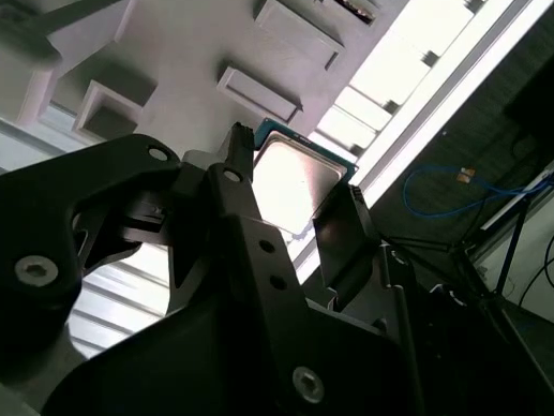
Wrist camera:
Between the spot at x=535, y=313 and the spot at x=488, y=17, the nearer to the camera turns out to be the spot at x=488, y=17.
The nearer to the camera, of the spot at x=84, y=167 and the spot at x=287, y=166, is the spot at x=84, y=167.
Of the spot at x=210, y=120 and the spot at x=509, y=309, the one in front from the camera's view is the spot at x=210, y=120.
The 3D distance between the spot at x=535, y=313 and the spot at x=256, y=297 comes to 168.8 cm.
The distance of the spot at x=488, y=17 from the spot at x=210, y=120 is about 19.3 cm.
